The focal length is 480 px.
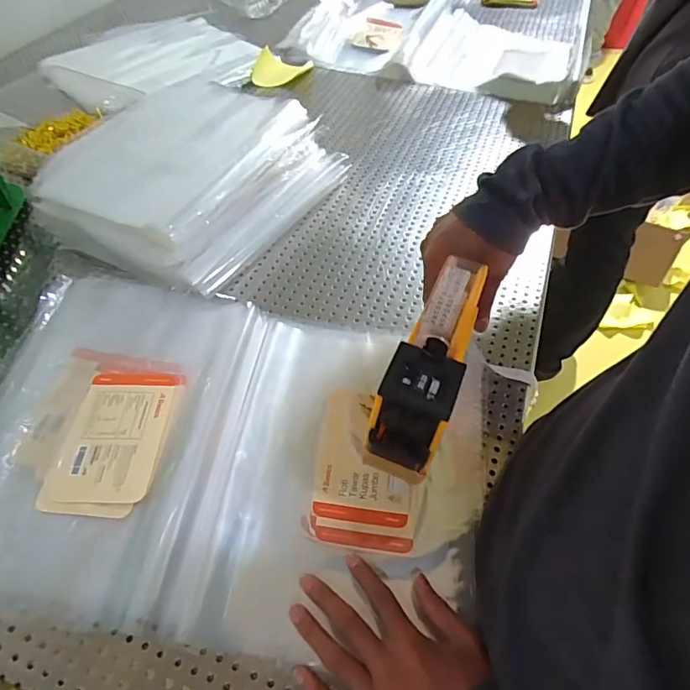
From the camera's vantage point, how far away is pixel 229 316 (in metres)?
0.54

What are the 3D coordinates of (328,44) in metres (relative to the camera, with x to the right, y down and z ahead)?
(-0.033, -0.612, 0.979)

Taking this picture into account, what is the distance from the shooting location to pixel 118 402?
1.529ft

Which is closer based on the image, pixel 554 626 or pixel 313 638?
pixel 554 626

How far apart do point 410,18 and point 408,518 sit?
115.7 cm

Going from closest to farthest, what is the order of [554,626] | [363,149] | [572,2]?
[554,626]
[363,149]
[572,2]

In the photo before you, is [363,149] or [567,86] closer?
[363,149]

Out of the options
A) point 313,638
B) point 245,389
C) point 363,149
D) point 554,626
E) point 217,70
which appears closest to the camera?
point 554,626

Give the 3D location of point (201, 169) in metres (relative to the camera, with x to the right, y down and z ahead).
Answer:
(-0.173, -0.211, 0.579)

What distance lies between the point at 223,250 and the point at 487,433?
14.17 inches

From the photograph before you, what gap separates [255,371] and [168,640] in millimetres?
242

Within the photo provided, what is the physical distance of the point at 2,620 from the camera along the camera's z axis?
0.37 metres

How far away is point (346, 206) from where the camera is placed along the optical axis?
2.248 feet

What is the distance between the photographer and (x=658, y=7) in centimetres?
82.3

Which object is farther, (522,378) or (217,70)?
(217,70)

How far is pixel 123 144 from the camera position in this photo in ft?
2.03

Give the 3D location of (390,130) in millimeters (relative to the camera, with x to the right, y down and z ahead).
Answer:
(78, -368, 825)

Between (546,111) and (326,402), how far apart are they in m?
0.72

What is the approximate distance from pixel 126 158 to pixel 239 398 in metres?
0.35

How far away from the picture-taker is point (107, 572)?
15.40 inches

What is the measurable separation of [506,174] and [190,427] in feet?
1.20

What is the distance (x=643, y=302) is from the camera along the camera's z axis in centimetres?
173.7

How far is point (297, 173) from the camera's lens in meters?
0.64
